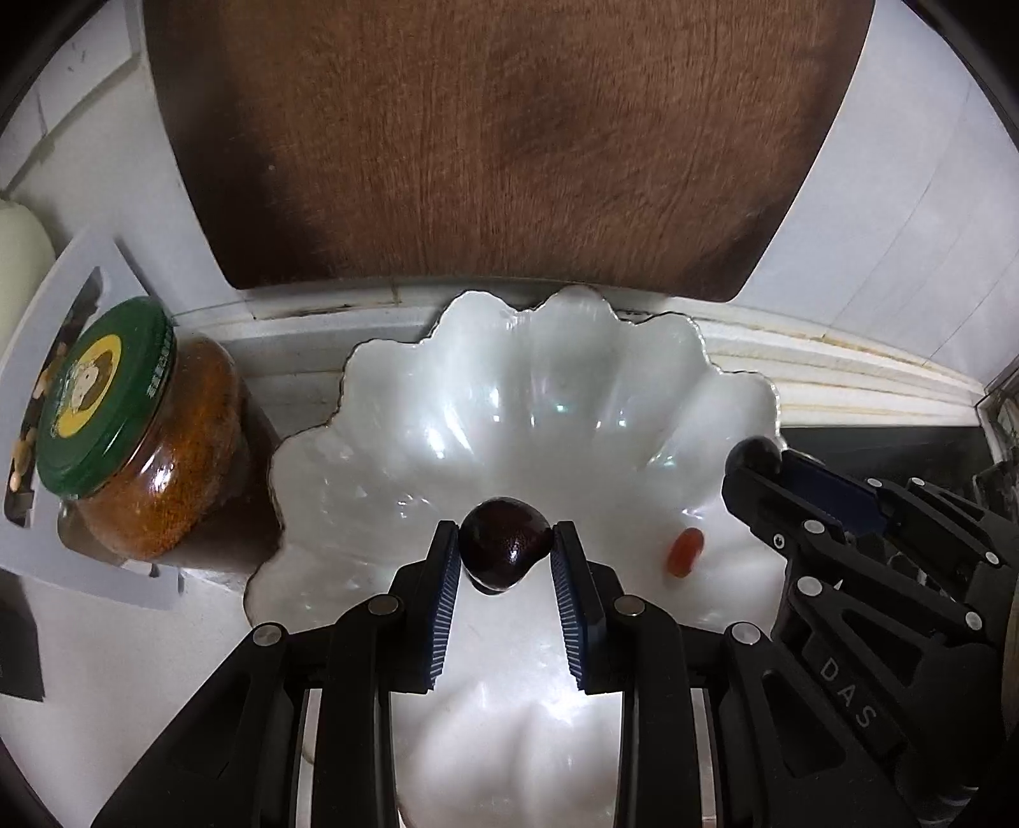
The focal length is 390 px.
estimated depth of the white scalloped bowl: 231 millimetres
